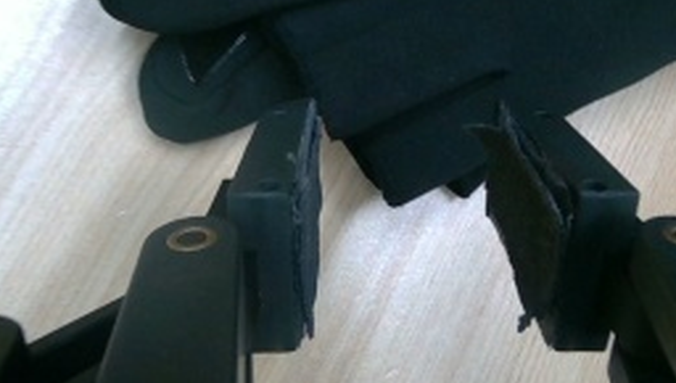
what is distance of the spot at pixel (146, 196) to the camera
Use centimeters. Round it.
~14cm
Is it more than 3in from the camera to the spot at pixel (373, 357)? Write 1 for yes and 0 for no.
1
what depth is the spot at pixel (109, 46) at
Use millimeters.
~139mm
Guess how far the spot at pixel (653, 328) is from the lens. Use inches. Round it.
~3in
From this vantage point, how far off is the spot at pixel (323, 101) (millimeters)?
~135mm
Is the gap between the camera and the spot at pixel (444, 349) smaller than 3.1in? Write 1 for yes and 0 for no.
0
